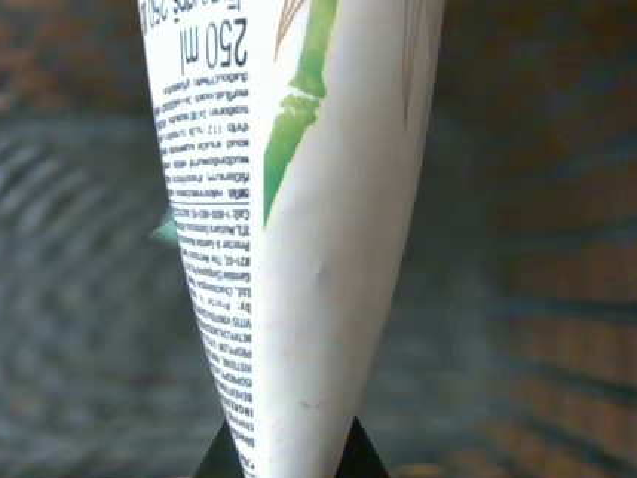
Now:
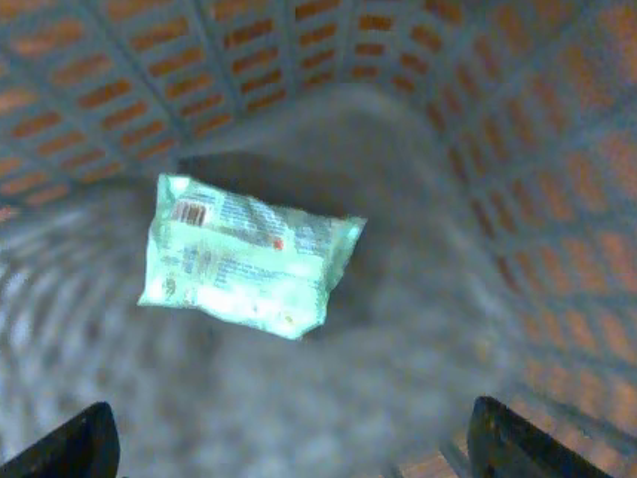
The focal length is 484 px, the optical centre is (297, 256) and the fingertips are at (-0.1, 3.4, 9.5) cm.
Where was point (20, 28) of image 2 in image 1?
out of view
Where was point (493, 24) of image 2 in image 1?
[611, 97]
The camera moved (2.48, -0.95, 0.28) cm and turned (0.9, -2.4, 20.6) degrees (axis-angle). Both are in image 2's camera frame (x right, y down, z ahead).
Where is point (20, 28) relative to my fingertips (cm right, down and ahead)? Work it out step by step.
In image 1: out of view, so can't triangulate
Depth by eye ~ 17.0 cm
Right of the camera ~ -9.9 cm
Down from the camera ~ -8.1 cm
From the fingertips = (right, down, depth) - fingertips = (-9.9, -8.1, 17.0) - (-0.1, 3.4, 9.5) = (-9.8, -11.5, 7.5) cm
Between the fingers? no
